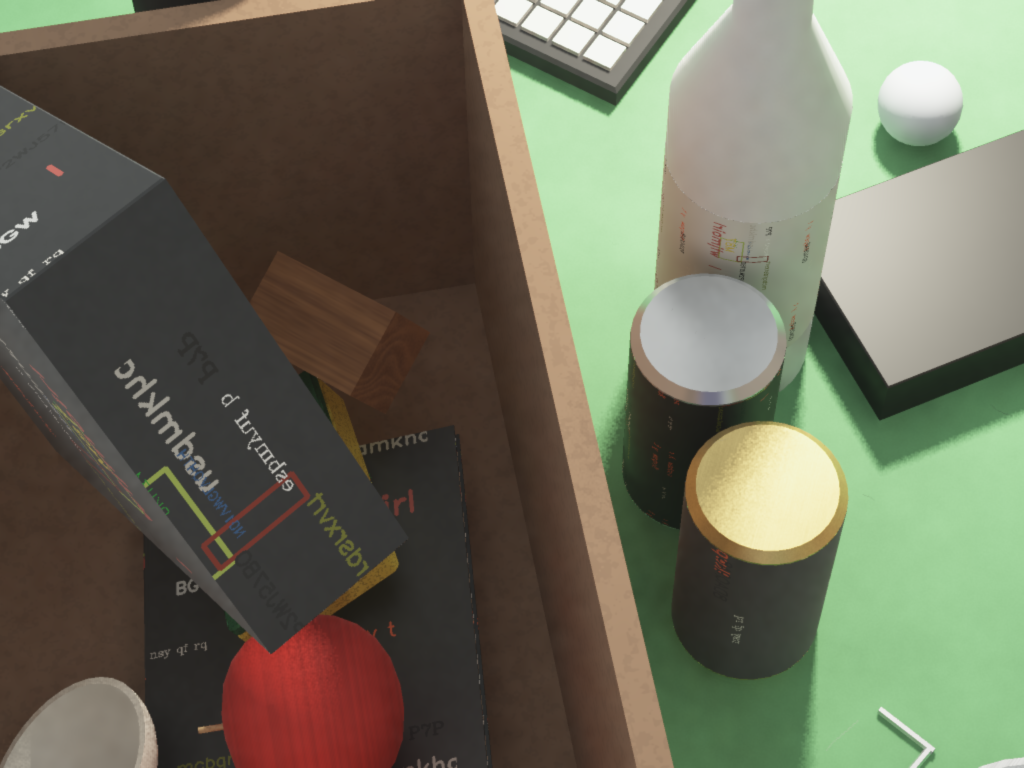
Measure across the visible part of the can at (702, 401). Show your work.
Real size ≈ 6.5 cm
Endpoints: (626, 397), (775, 406)
Apparent size = √((775 - 626)² + (406 - 397)²) = 149 px
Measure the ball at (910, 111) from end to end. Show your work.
Real size ≈ 4.2 cm
Endpoints: (889, 133), (950, 73)
Apparent size = √((950 - 889)² + (133 - 73)²) = 86 px
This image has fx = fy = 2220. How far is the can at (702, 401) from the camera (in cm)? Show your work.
Distance from the camera = focal length × real size / apparent size = 2220 × 6.5 / 149 = 96.8 cm
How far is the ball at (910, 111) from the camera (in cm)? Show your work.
Distance from the camera = focal length × real size / apparent size = 2220 × 4.2 / 86 = 108.4 cm
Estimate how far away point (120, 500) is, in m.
0.851
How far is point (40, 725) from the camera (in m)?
0.958
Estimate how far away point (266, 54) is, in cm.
91.9
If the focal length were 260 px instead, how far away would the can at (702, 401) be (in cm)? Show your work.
Distance from the camera = focal length × real size / apparent size = 260 × 6.5 / 149 = 11.3 cm
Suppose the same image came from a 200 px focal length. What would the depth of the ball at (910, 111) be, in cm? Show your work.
Distance from the camera = focal length × real size / apparent size = 200 × 4.2 / 86 = 9.8 cm
